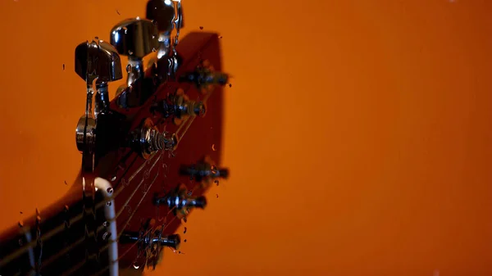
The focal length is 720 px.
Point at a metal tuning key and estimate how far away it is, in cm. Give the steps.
Location: (96, 81)
Edges: (86, 150), (101, 40)
Apparent span = sqrt((101 - 86)**2 + (150 - 40)**2) = 111 px
True span ~ 3.9 cm
Depth = focal length * true span / apparent span = 720 * 3.9 / 111 = 25.3 cm
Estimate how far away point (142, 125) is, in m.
0.274
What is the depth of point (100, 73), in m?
0.252
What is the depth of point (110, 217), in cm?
26.4
